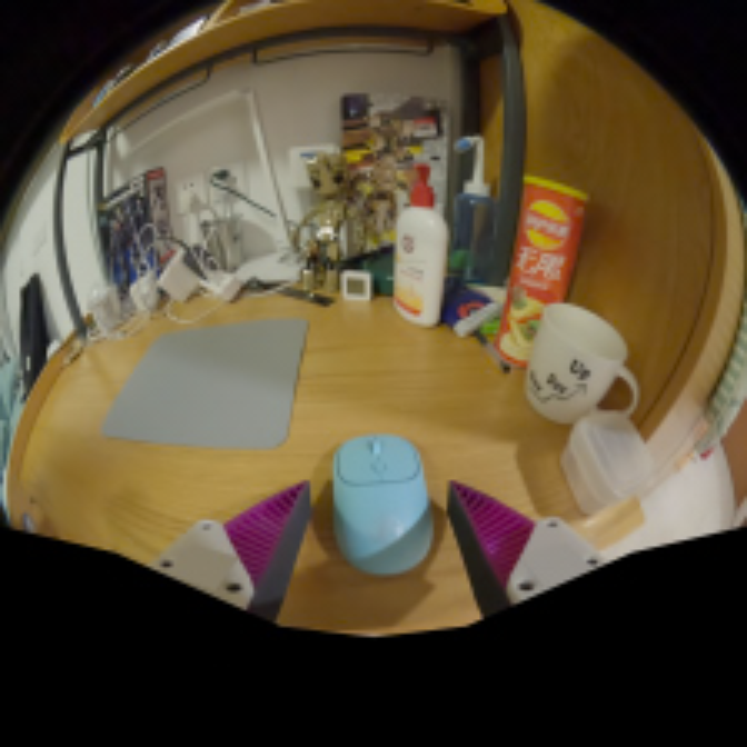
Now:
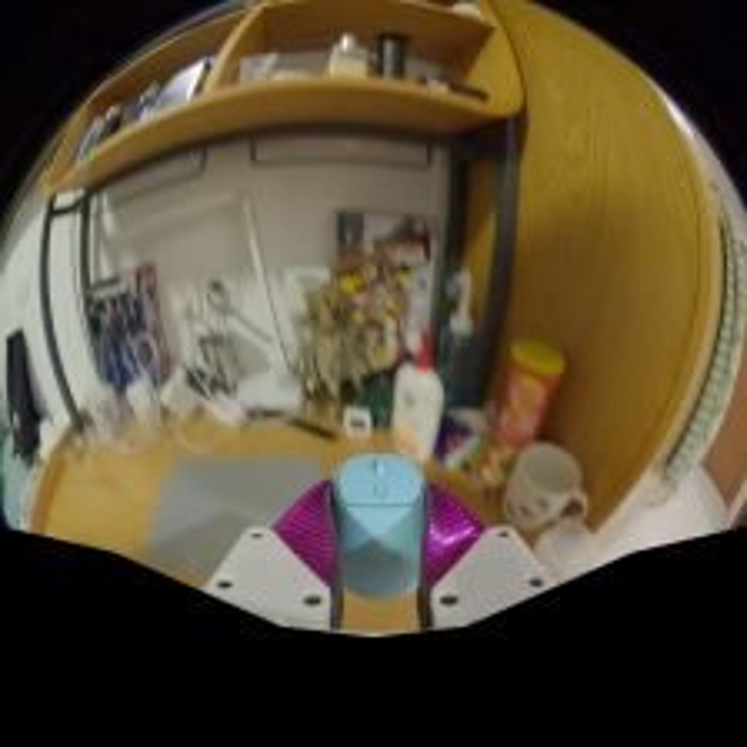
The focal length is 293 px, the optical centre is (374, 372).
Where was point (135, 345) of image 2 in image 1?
[139, 238]
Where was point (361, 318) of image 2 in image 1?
[369, 188]
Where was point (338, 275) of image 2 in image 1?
[343, 148]
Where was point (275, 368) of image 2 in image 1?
[278, 247]
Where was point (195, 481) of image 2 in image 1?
[172, 350]
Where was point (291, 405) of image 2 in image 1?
[290, 277]
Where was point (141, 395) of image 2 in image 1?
[141, 285]
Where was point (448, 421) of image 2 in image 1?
[461, 287]
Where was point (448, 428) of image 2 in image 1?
[460, 293]
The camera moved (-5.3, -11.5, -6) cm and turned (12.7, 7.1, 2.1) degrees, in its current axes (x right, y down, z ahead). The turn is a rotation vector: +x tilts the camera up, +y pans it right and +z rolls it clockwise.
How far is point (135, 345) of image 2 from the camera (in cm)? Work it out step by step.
Match in image 1: (139, 238)
Lens distortion: too large to triangulate
Depth by eye ≈ 46.6 cm
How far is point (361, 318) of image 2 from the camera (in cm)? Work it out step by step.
Match in image 1: (369, 188)
Lens distortion: too large to triangulate
Depth by eye ≈ 56.3 cm
